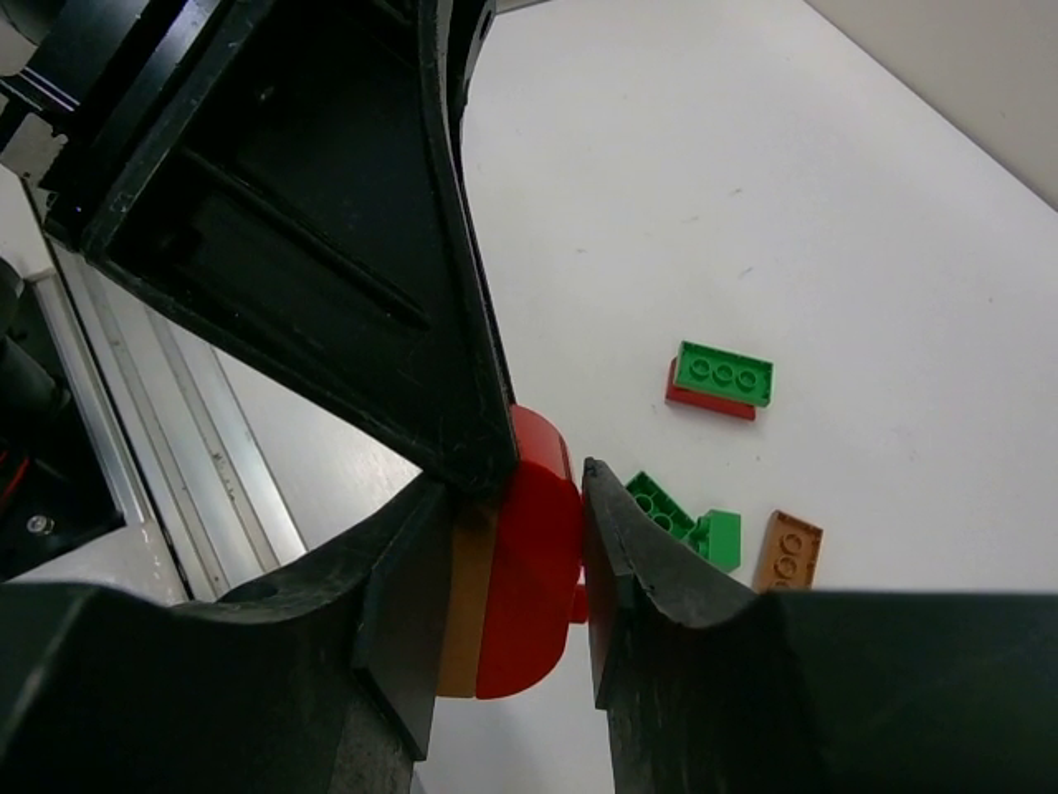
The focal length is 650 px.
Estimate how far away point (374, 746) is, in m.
0.082
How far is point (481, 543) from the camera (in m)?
0.136
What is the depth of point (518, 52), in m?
0.616
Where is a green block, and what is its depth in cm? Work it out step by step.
Position in the image: (711, 371)
Endpoints: (677, 363), (770, 386)
Span in the image = sqrt((770 - 677)^2 + (386 - 363)^2) = 96 px
Actual span ≈ 6.4 cm
Depth = focal length * actual span / span in the image = 650 * 6.4 / 96 = 43.3 cm
